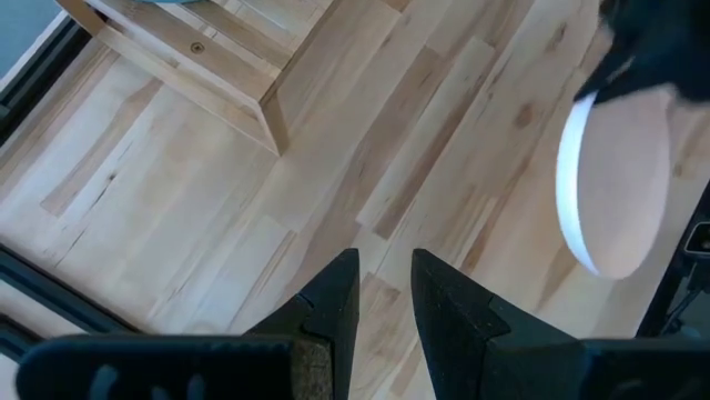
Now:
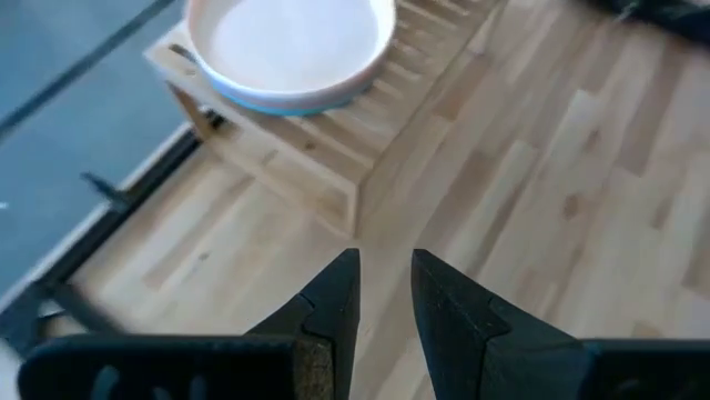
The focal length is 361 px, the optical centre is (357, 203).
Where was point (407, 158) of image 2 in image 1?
[346, 56]
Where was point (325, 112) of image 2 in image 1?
[213, 0]
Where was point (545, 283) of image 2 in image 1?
[485, 198]
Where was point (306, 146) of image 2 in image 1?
[193, 47]
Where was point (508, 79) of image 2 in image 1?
out of view
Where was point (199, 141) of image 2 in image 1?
[84, 32]
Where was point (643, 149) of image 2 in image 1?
hidden
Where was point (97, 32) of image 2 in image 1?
out of view
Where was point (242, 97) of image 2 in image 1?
out of view
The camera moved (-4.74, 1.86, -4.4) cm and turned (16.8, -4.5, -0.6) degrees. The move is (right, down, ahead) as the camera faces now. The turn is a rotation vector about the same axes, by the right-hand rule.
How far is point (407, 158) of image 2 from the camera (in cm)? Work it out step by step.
In image 1: (346, 56)
Lens distortion: small
Corrected for the turn = (346, 56) rotated by (-16.8, 4.5, 0.6) degrees = (375, 169)
Parallax in x = 375 - 407 = -32 px
Pixels from centre = 375 - 357 = 18 px
Depth = (focal length * move right - pixels from centre * move ahead) / parallax = (361 * (-4.74) - 18 * (-4.4)) / (-32) = (-1711.14 - (-79.2)) / (-32) = -1631.94 / (-32) = 51.0 cm
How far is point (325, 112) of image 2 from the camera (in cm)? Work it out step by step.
In image 1: (213, 0)
Lens distortion: small
Corrected for the turn = (213, 0) rotated by (-16.8, 4.5, 0.6) degrees = (260, 125)
Parallax in x = 260 - 325 = -65 px
Pixels from centre = 260 - 357 = -97 px
Depth = (focal length * move right - pixels from centre * move ahead) / parallax = (361 * (-4.74) - (-97) * (-4.4)) / (-65) = (-1711.14 - 426.8) / (-65) = -2137.94 / (-65) = 32.9 cm
